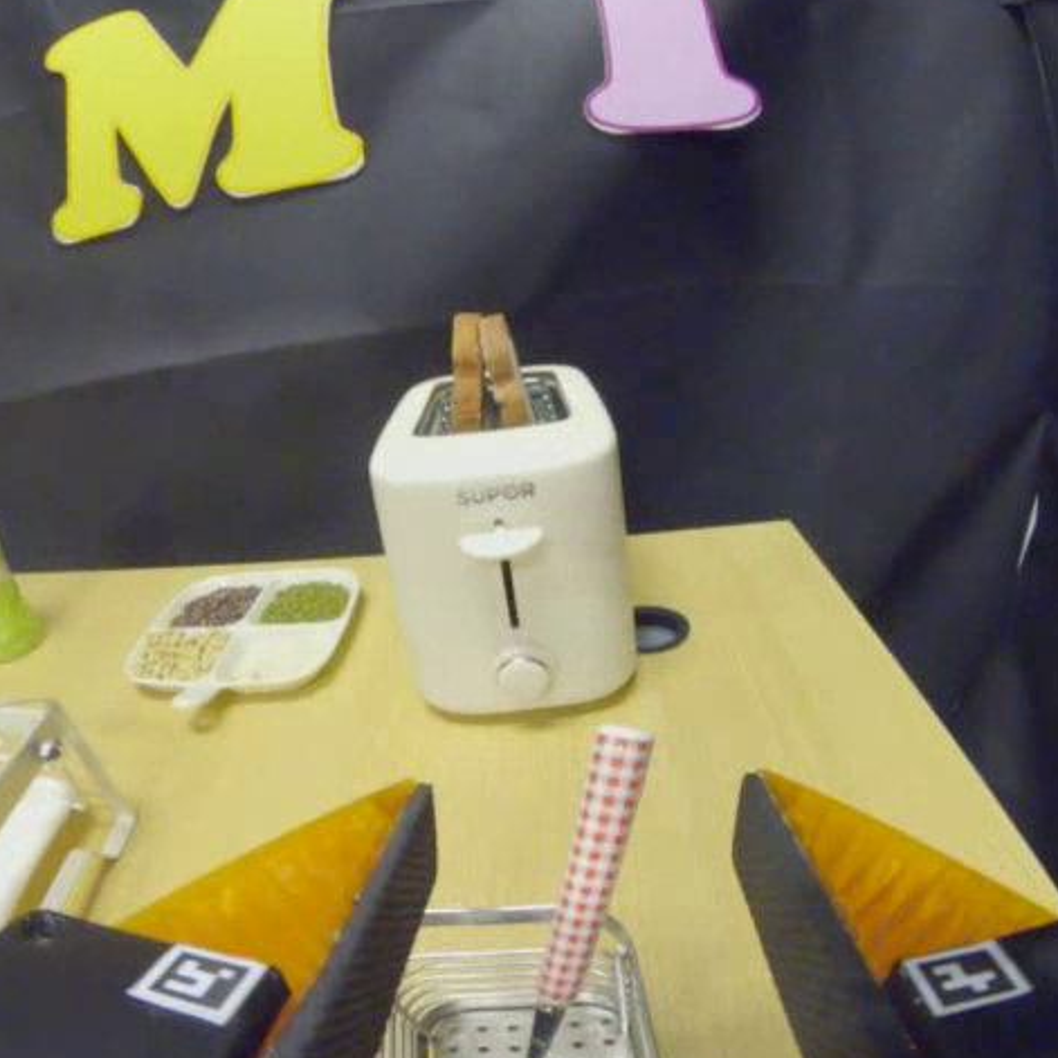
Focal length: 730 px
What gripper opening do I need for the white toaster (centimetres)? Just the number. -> 11.8
